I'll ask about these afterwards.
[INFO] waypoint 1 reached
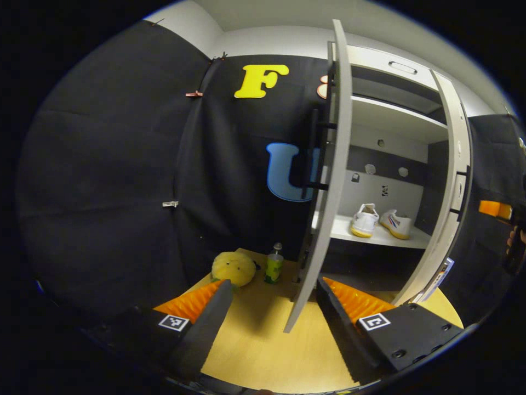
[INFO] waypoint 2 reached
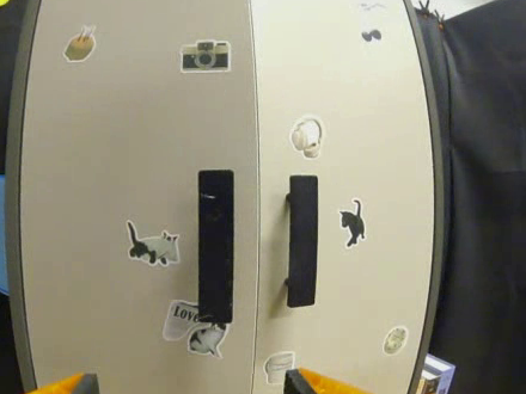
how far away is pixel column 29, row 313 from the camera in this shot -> 33.5 cm
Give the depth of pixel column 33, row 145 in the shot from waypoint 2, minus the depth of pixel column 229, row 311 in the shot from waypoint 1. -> -9.7 cm
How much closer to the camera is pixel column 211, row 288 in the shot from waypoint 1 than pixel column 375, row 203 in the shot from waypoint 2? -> 31.8 cm
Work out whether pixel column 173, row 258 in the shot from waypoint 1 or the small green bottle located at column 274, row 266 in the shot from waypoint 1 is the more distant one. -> Pixel column 173, row 258 in the shot from waypoint 1
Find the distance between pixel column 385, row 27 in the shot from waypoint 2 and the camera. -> 46.6 cm
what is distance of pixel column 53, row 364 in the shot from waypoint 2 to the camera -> 33.4 cm
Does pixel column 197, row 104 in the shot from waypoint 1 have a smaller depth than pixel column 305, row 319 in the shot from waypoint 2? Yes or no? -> No
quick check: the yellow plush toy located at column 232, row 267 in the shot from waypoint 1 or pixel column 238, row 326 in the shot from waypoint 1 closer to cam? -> Pixel column 238, row 326 in the shot from waypoint 1
